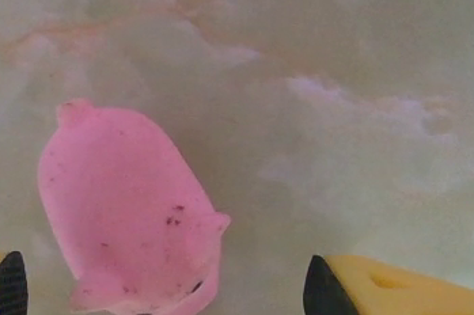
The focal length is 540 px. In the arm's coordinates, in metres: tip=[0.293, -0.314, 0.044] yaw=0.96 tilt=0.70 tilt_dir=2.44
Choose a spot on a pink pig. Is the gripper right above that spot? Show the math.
Pink pig: at (131, 219)
Going straight down, the gripper lands at: (166, 245)
Gap right in the picture ≈ -0.006 m
Gap up in the picture ≈ 0.004 m
Picture right, in the arm's axes = (cos(yaw), sin(yaw)) = (cos(0.96), sin(0.96)) = (0.574, 0.819)
Picture up, in the arm's axes = (-sin(yaw), cos(yaw)) = (-0.819, 0.574)
Move = gap right × picture right + gap up × picture up = -0.006 × (0.574, 0.819) + 0.004 × (-0.819, 0.574) = (-0.007, -0.003) m
New position = tip + move = (0.293, -0.314) + (-0.007, -0.003) = (0.286, -0.317) m
Length of the move = √((-0.007)² + (-0.003)²) = 0.008 m
Lined up (within 0.02 m)? 0.008 < 0.02, so yes
